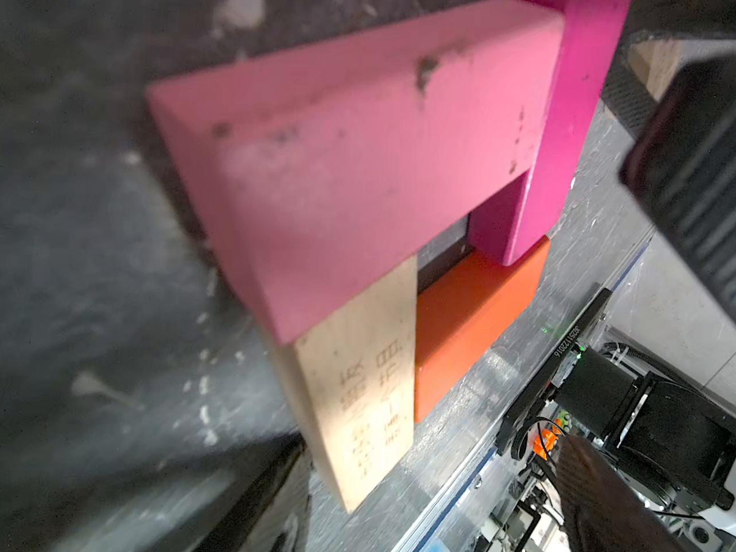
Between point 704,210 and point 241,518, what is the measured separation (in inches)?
3.34

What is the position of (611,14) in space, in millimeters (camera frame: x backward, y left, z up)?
(-67, -49, 49)

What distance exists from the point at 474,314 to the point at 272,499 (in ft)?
0.184

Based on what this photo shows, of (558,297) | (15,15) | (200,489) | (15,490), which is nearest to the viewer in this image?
(15,15)

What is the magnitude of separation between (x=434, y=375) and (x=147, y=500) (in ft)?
0.194

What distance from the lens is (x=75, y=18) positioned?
37mm

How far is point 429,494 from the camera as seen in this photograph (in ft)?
0.819

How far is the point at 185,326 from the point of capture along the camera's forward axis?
0.202ft

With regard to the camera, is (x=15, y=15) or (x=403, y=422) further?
(x=403, y=422)

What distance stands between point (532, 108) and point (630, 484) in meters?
0.371

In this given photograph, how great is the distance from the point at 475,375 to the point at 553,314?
0.348 ft

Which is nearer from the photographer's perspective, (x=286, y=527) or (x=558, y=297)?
(x=286, y=527)

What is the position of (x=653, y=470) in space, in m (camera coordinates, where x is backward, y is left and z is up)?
(-0.284, -0.228, -0.146)

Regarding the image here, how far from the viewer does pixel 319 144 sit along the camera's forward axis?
41mm

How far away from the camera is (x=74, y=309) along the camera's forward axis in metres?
0.051

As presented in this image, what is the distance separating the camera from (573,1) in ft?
0.190

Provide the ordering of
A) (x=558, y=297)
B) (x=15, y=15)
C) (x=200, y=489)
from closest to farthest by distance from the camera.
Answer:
(x=15, y=15) → (x=200, y=489) → (x=558, y=297)

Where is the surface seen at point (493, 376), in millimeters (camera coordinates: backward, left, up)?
(-214, -72, -53)

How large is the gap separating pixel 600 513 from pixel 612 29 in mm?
91

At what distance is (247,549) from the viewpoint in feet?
0.238

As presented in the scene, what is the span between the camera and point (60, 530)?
0.219ft

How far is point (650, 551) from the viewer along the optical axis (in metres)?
0.056

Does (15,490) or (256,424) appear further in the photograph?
(256,424)
